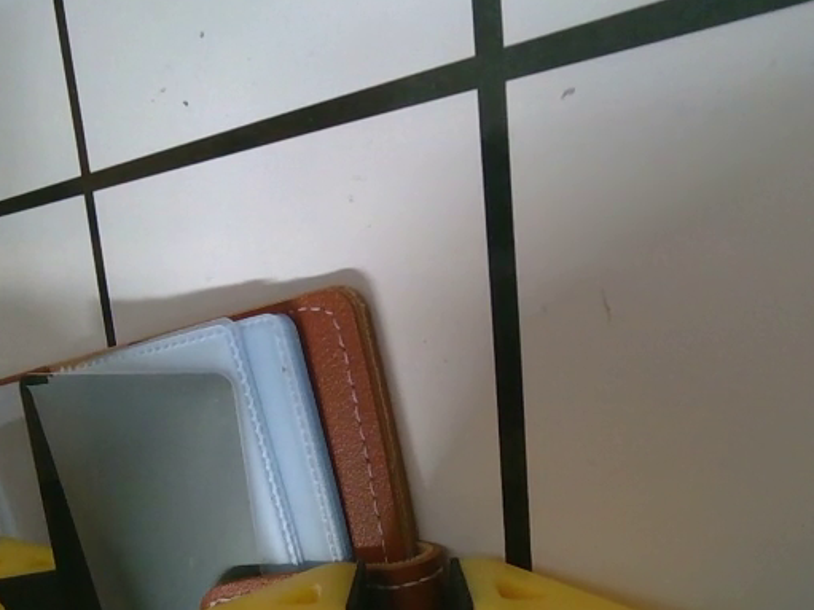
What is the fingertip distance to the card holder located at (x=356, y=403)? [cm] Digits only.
2.9

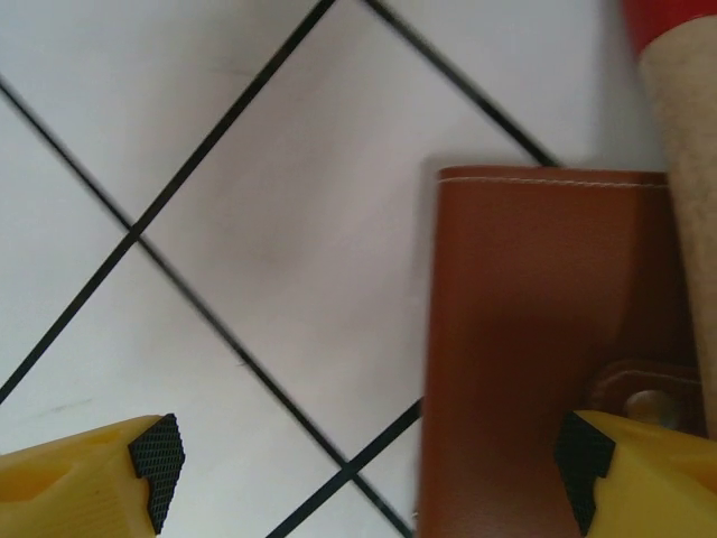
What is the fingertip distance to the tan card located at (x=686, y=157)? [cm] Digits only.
9.0

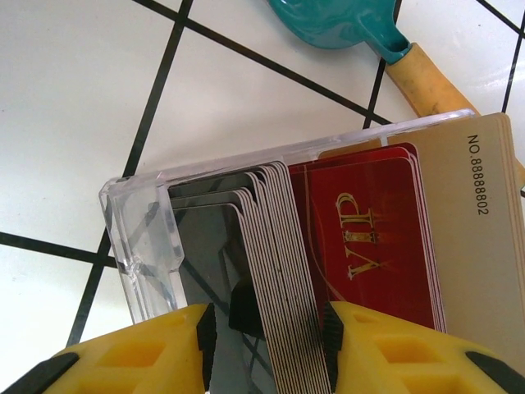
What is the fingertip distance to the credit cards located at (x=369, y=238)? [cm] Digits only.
3.8

